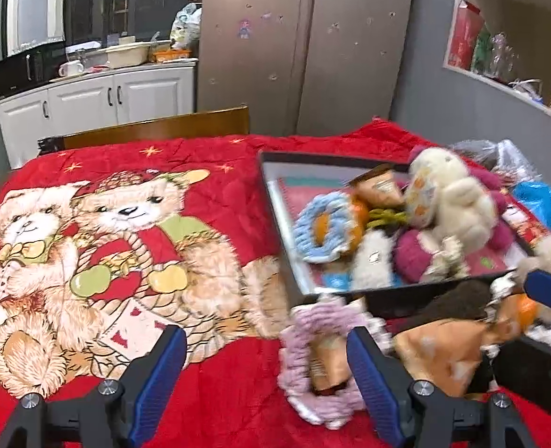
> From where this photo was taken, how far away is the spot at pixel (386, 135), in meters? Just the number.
0.528
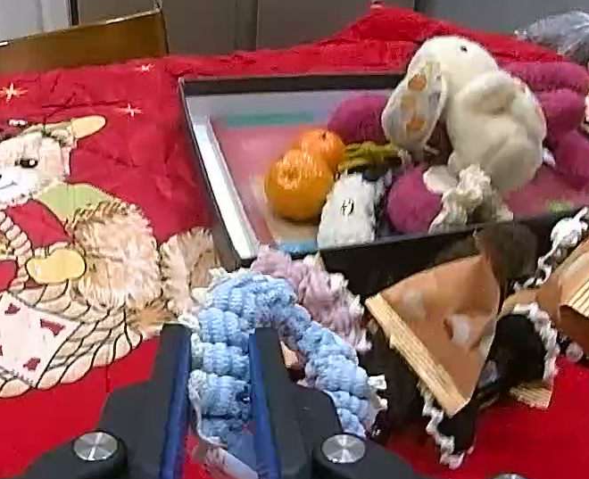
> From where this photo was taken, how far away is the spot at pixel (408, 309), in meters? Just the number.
0.208
